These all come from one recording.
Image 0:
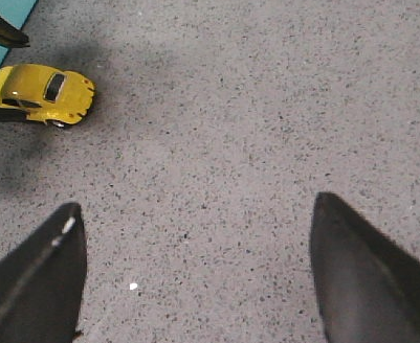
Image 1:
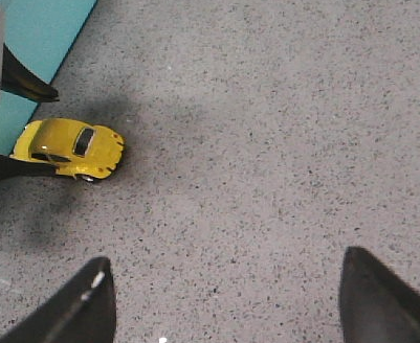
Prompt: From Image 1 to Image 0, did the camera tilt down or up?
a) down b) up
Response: a

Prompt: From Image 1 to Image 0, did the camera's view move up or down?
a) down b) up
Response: a

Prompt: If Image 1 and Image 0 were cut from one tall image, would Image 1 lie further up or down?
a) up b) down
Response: a

